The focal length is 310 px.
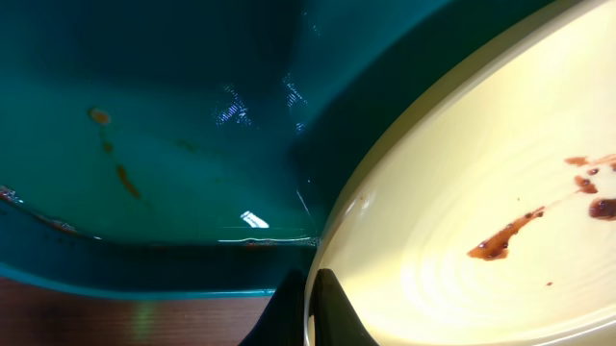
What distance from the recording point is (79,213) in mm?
97

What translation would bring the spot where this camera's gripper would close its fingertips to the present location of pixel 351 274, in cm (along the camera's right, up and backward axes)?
(1.6, -0.1, -1.2)

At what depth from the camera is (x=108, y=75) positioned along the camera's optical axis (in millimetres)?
69

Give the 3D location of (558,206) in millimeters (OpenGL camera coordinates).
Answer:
(81, -10, -100)

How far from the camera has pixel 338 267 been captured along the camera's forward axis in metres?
0.105

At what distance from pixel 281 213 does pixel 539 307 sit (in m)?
0.123

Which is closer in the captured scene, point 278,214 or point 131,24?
point 131,24

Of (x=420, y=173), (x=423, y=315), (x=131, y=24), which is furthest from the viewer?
(x=423, y=315)

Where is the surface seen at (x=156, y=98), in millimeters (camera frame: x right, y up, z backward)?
(-36, 18, -74)

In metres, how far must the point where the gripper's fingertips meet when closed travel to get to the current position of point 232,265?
0.033

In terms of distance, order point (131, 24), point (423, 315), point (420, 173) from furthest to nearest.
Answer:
point (423, 315) → point (420, 173) → point (131, 24)

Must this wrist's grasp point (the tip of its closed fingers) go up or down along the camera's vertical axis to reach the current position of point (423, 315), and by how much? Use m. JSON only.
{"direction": "down", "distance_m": 0.026}

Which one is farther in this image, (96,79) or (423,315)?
(423,315)

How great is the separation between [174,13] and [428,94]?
0.062m

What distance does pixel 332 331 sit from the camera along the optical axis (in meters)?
0.059

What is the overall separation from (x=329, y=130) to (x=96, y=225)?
82 millimetres

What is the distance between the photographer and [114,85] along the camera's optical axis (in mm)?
71

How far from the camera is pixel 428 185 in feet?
0.297

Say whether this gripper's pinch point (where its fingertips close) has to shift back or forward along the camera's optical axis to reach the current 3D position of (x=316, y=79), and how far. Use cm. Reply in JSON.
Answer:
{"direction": "back", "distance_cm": 2.1}

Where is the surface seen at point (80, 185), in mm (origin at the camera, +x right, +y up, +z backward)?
(-66, -3, -90)

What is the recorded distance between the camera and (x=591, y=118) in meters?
0.083

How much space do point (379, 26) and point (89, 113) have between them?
0.071 metres

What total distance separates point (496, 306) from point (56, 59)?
0.562 ft

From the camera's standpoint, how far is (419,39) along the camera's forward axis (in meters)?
0.072

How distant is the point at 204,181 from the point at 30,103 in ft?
0.143

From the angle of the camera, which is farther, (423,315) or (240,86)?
(423,315)

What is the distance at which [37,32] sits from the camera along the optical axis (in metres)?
0.062
